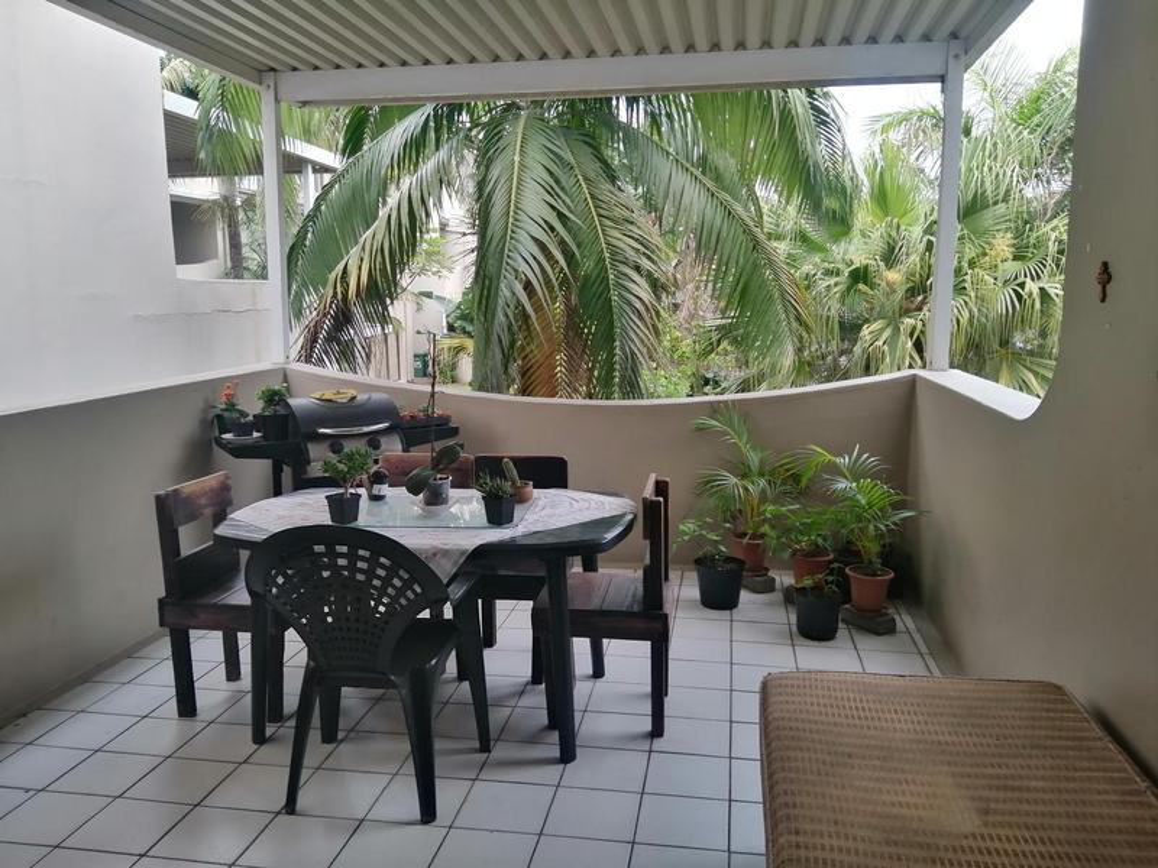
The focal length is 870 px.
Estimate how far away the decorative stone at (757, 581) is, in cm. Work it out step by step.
Edge pixels: (742, 583), (776, 583)
Physical size ≈ 18.7 cm
Apparent size = 776 - 742 = 34 px
Depth = focal length · physical size / apparent size = 870 · 18.7 / 34 = 478.5 cm
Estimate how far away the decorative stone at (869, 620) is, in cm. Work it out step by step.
Edge pixels: (842, 617), (897, 623)
Physical size ≈ 24.9 cm
Apparent size = √((897 - 842)² + (623 - 617)²) = 55 px
Depth = focal length · physical size / apparent size = 870 · 24.9 / 55 = 393.9 cm
